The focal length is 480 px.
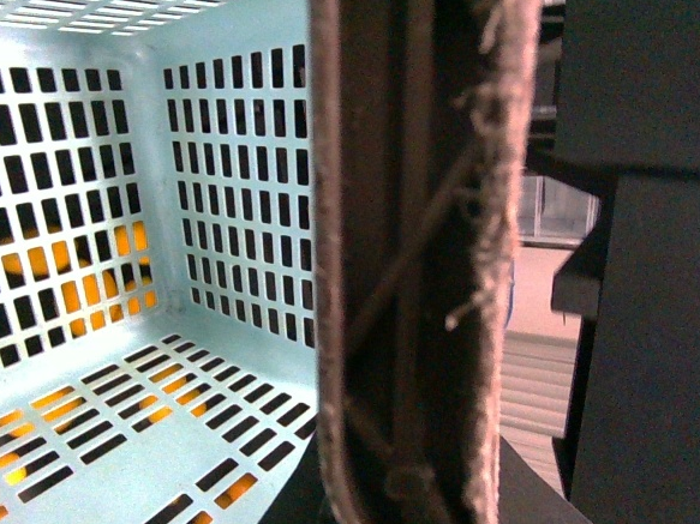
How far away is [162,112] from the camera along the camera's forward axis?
0.316 meters

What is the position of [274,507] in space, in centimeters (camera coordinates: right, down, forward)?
(-1.0, 3.1, 6.1)

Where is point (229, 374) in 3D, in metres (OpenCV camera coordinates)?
(-0.080, 0.076, 0.320)

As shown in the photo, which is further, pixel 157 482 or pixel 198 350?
pixel 198 350

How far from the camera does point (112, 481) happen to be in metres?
0.239

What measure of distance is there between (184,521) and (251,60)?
0.243 metres

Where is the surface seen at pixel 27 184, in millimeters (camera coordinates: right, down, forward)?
(-185, -45, 271)

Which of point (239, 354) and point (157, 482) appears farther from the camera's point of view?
point (239, 354)

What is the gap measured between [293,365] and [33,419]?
6.12 inches

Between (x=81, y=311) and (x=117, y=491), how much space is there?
0.424ft

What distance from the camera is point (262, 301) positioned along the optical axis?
32.1 centimetres

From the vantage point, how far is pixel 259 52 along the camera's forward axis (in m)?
0.268

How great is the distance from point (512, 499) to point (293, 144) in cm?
23.9

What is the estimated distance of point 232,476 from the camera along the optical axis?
24.5 centimetres

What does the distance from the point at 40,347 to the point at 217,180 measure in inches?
6.05

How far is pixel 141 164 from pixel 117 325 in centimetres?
11.4

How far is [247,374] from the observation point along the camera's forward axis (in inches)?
12.61

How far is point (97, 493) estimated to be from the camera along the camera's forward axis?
9.16 inches

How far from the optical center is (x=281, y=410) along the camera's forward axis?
0.953ft

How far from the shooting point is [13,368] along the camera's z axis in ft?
0.940
